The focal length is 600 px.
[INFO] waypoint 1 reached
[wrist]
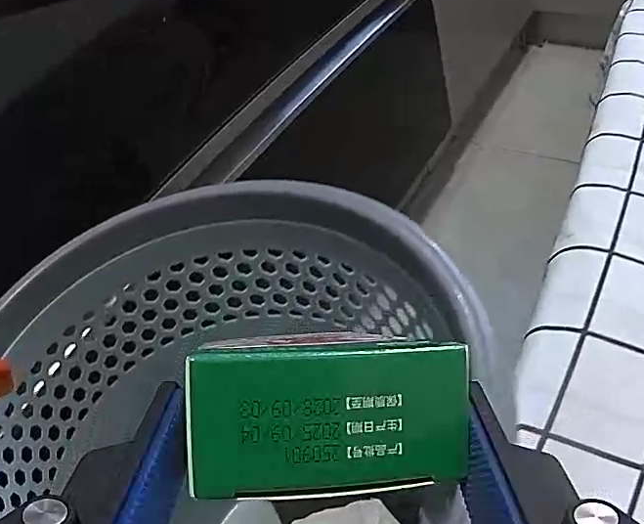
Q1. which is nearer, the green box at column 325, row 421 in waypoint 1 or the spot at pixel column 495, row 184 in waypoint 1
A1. The green box at column 325, row 421 in waypoint 1

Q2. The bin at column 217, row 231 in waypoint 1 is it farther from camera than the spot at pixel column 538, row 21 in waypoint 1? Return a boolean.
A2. False

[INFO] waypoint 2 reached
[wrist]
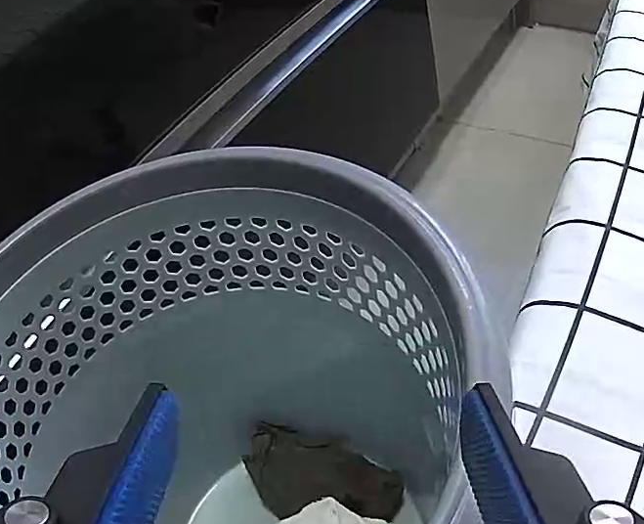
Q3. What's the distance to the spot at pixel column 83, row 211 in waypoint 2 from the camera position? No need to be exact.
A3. 30 cm

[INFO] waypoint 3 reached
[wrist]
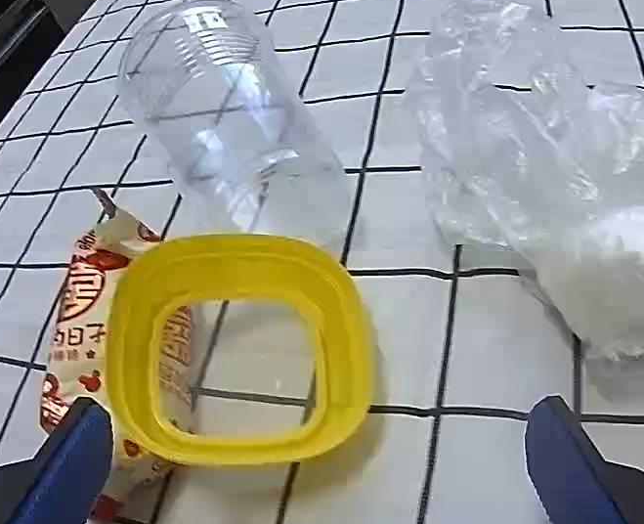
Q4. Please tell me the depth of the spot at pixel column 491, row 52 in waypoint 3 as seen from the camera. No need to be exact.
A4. 19 cm

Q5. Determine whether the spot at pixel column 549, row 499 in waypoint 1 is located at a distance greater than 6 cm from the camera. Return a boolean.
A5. True

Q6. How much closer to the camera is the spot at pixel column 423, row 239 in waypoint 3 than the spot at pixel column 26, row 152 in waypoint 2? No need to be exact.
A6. 16 cm

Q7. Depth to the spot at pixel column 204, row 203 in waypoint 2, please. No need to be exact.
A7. 31 cm

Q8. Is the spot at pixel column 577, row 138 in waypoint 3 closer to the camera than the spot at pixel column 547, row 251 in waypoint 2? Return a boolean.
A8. True

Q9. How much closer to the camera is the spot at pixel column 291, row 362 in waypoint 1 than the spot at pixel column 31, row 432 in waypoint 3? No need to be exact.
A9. 9 cm

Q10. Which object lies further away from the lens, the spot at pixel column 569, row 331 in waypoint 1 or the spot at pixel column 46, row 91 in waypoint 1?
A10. The spot at pixel column 46, row 91 in waypoint 1

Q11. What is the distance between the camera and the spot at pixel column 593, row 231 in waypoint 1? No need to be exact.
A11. 26 cm

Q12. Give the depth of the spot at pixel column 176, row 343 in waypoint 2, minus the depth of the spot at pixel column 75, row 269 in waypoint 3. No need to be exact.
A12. 17 cm

